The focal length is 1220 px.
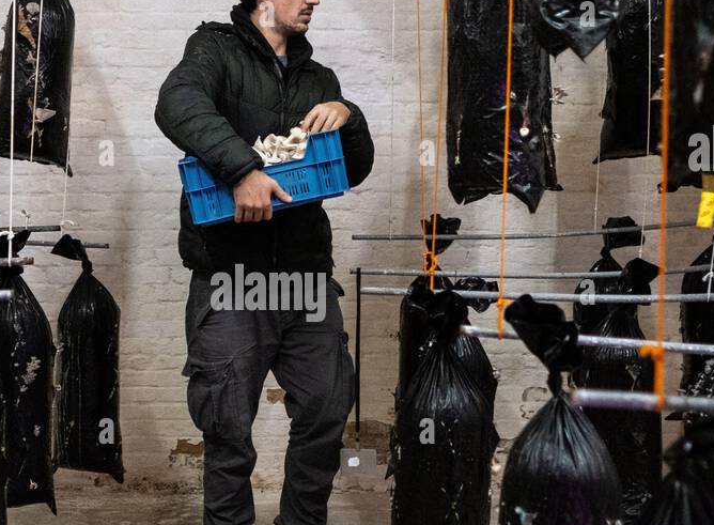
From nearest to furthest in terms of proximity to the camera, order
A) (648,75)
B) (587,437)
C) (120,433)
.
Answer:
(587,437), (648,75), (120,433)

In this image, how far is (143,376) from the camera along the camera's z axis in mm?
4817

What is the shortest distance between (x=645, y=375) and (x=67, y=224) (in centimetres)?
219

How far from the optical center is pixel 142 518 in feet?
14.6

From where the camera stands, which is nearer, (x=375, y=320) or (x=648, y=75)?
(x=648, y=75)

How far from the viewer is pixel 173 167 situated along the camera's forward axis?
4.73 m

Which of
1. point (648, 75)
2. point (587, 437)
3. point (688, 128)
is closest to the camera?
point (688, 128)

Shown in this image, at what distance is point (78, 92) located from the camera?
4687 mm

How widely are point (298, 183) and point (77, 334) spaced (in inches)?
43.3

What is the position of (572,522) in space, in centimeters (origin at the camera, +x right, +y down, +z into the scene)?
(37, 45, 211)

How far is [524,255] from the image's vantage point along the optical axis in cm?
493

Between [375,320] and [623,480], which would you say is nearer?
[623,480]

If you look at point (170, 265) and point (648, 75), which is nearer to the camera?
point (648, 75)

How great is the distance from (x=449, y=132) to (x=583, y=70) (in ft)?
5.18

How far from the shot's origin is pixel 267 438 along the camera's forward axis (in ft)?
16.0

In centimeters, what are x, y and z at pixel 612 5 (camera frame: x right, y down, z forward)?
(47, -47, 231)

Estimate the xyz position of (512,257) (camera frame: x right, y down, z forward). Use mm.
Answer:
(623, -19, 4961)

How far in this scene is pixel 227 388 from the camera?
356 centimetres

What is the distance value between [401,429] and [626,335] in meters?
0.84

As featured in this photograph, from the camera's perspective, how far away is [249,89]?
3608mm

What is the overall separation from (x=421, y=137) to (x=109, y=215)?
1.25m

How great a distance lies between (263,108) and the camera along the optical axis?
360 cm

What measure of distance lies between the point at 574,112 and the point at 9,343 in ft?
7.91
